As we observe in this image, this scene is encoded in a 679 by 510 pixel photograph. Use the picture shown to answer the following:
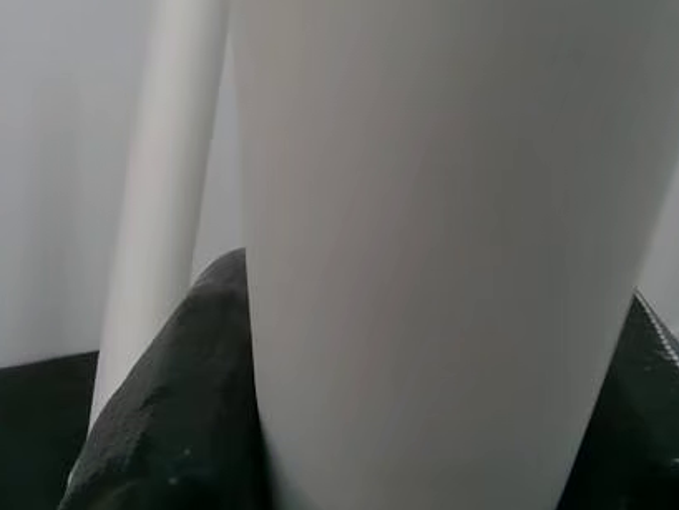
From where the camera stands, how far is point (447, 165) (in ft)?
0.18

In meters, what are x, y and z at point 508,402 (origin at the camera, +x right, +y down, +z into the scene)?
(0.013, 0.012, 0.055)

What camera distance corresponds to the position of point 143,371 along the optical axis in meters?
0.06

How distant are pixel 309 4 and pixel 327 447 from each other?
0.121 ft

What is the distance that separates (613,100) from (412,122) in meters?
0.02

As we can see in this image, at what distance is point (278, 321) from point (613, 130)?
0.03 m

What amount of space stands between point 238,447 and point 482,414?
0.02 metres

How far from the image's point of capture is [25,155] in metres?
0.41

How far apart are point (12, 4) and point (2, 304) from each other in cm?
18.8

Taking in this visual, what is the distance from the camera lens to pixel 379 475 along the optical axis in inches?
2.28

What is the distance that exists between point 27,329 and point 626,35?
46.9 cm

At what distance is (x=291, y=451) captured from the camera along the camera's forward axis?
0.202 ft

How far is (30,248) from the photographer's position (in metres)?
0.43

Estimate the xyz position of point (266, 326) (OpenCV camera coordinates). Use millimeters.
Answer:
(-6, 6, 59)

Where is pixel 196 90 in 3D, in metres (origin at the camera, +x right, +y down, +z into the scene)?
(-0.055, -0.063, 0.256)

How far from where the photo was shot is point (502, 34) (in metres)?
0.05

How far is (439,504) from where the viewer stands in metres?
0.06

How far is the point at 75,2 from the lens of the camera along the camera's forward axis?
393mm
